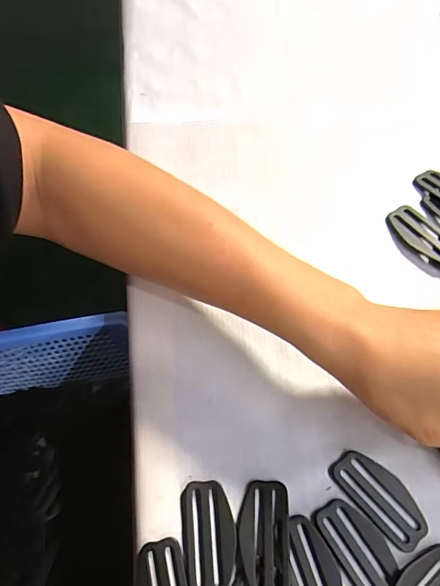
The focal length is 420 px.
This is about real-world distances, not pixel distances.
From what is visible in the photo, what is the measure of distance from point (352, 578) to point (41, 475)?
0.28 meters

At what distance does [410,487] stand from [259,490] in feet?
0.30

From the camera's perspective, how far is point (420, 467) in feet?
0.84

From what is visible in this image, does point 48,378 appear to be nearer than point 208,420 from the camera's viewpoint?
No

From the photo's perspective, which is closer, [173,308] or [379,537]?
[379,537]

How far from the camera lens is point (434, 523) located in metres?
0.24

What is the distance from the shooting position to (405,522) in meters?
0.24

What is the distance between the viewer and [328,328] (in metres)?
0.21

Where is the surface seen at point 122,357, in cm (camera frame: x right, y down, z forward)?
(-9.5, 6.3, 38.9)

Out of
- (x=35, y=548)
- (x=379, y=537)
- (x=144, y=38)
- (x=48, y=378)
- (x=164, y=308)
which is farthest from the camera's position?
(x=144, y=38)

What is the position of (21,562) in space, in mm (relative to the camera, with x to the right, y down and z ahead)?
(-173, 236, 331)

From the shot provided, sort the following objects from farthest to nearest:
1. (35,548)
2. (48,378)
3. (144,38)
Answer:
(144,38), (48,378), (35,548)

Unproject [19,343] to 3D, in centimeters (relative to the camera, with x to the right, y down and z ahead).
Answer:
(-17.9, 4.6, 35.6)

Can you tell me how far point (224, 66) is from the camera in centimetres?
41.6

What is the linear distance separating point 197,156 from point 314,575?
325 millimetres

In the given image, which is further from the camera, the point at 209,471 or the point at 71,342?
the point at 71,342

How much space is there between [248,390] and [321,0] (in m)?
0.44

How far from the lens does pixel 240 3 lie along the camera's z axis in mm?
472

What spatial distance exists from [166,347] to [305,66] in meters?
0.32

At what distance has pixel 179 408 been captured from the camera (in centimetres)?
26.6

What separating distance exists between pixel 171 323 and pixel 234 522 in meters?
0.14

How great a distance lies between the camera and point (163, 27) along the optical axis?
1.508 ft

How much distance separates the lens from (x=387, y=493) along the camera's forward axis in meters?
0.25
